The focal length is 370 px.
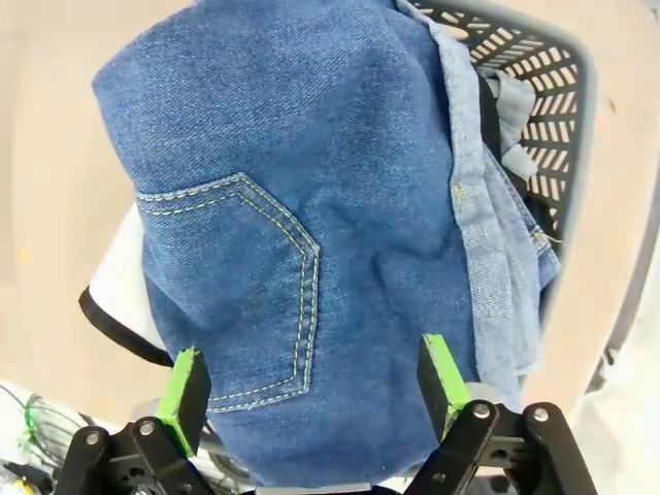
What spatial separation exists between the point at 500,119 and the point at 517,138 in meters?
0.022

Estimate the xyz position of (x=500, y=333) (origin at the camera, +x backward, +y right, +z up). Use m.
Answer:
(-0.142, 0.070, -0.032)

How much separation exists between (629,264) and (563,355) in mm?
125

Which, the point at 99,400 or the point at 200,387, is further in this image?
the point at 99,400

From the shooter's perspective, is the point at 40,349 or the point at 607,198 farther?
the point at 40,349

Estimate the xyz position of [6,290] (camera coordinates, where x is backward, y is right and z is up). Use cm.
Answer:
(-35.5, -42.1, -4.6)

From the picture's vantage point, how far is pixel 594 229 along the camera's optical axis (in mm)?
305

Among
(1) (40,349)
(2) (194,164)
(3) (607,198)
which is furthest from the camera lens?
(1) (40,349)

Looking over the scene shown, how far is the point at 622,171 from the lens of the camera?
0.939 ft

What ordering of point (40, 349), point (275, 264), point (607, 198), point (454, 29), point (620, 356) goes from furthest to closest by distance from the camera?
point (620, 356) > point (40, 349) > point (607, 198) > point (454, 29) > point (275, 264)

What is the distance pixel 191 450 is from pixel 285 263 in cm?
7.2

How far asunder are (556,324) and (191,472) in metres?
0.374

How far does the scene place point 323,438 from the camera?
15.2 cm

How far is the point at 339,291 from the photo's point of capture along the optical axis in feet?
0.458

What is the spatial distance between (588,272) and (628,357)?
1299mm

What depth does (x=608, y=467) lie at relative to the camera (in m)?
1.008

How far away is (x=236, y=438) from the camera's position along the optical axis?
0.153m

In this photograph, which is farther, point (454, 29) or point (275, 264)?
point (454, 29)

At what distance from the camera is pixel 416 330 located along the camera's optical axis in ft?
0.477

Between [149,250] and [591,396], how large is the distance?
1.762 metres

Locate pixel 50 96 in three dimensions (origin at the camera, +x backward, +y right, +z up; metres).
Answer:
(-0.286, -0.292, 0.165)

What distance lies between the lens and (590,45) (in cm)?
25.3

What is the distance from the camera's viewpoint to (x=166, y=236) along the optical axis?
0.121 metres
